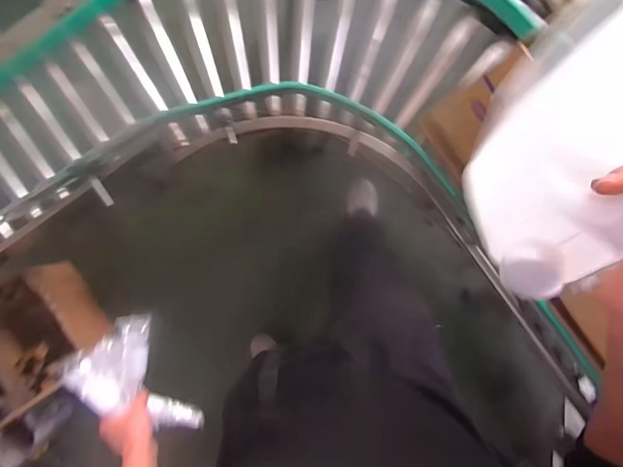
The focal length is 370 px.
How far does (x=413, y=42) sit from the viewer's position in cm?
102.8

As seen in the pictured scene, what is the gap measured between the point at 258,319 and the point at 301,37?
1.069 metres

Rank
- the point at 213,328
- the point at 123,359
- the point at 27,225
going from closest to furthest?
the point at 123,359
the point at 27,225
the point at 213,328

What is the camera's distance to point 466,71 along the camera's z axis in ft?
3.372

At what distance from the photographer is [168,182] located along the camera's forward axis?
53.01 inches

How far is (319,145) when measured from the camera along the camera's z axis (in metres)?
1.364

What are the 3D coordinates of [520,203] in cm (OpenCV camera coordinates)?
(19.9, -2.8, 36.4)

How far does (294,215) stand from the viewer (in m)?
1.494

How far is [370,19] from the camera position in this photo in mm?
1043

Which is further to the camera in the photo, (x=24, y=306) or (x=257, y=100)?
(x=24, y=306)

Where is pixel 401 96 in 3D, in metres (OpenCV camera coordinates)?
(0.248, -0.379, 1.050)

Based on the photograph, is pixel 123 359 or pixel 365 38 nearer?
pixel 123 359

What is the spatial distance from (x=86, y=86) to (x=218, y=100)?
0.390 meters

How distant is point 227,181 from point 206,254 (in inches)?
12.59

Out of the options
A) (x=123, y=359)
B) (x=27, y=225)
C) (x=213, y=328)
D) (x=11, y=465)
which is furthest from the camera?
(x=213, y=328)

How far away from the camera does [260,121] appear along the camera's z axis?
105.7 cm

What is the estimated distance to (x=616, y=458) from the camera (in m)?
0.313

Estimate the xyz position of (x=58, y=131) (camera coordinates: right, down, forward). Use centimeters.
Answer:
(-75.4, -30.4, 106.5)

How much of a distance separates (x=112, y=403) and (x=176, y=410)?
12.4cm

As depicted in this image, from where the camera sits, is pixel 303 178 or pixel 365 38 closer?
pixel 365 38

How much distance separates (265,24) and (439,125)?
554 millimetres

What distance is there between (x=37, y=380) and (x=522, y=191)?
4.575 feet

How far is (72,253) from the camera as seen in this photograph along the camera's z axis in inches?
57.03
